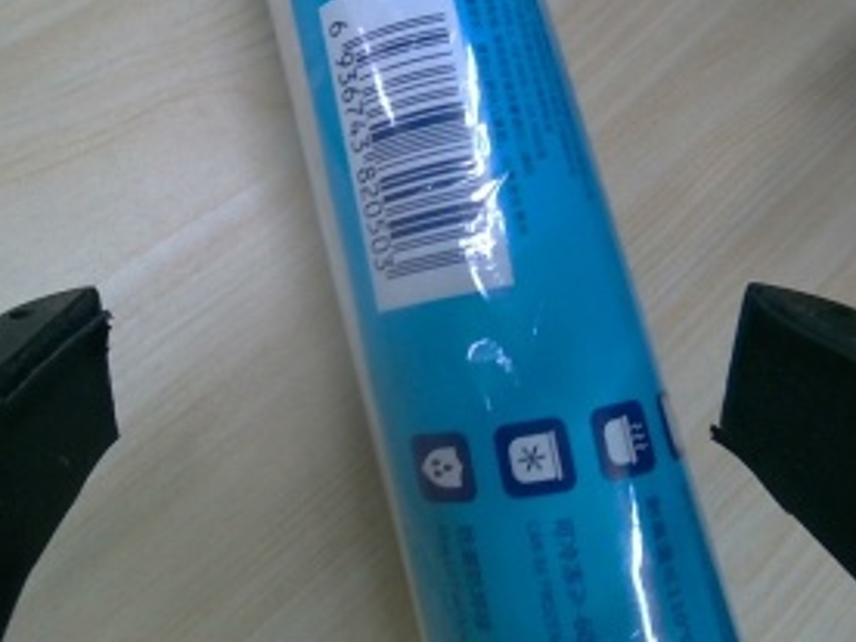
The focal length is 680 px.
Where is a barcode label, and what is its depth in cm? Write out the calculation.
Location: (426, 184)
Edges: (347, 150), (481, 124)
Span in the image = √((481 - 347)² + (150 - 124)²) = 136 px
Physical span ≈ 2.5 cm
Distance = focal length · physical span / span in the image = 680 · 2.5 / 136 = 12.5 cm
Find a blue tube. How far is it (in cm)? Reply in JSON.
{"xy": [550, 525], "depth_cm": 10.9}
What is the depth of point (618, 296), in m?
0.120
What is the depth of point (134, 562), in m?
0.143
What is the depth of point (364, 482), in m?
0.159
